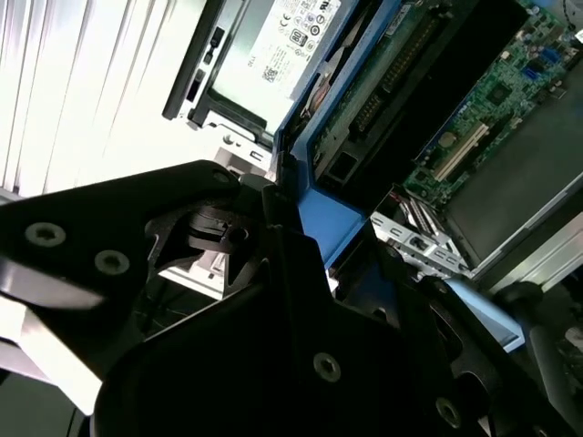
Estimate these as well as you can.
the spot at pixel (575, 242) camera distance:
54.4 centimeters.
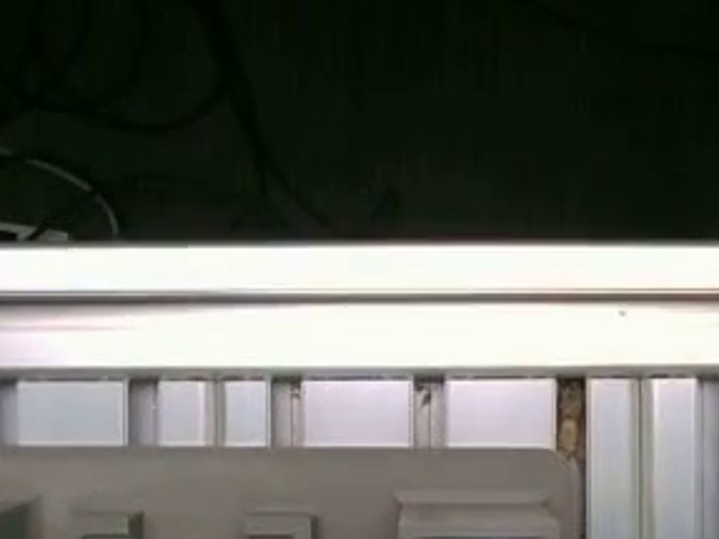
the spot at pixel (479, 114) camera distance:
112.1 centimeters.
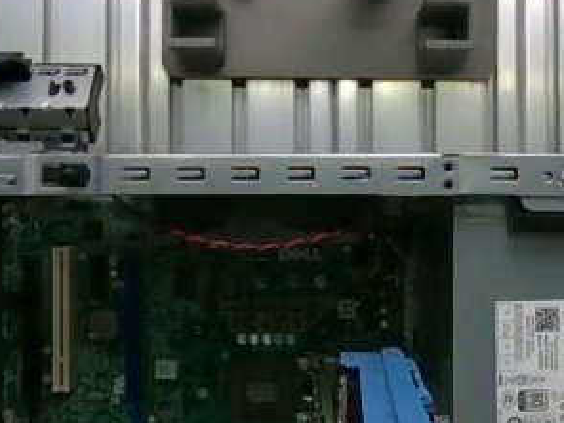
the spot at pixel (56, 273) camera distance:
45.6 centimeters.
